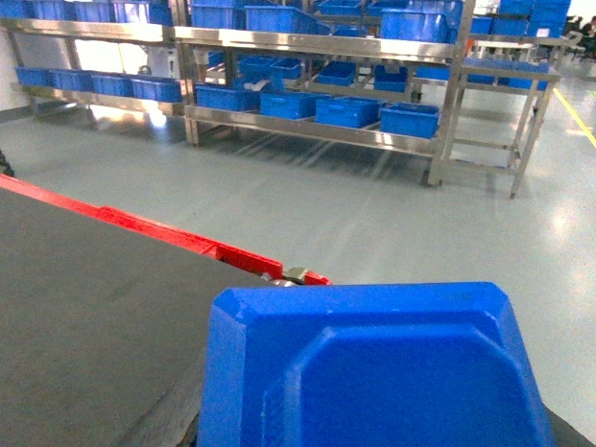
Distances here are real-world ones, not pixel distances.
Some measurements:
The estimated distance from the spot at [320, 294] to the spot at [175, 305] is 38.4 centimetres.
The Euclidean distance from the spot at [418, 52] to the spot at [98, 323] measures 236.0 centimetres.
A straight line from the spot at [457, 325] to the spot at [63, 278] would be 49.3 centimetres long.
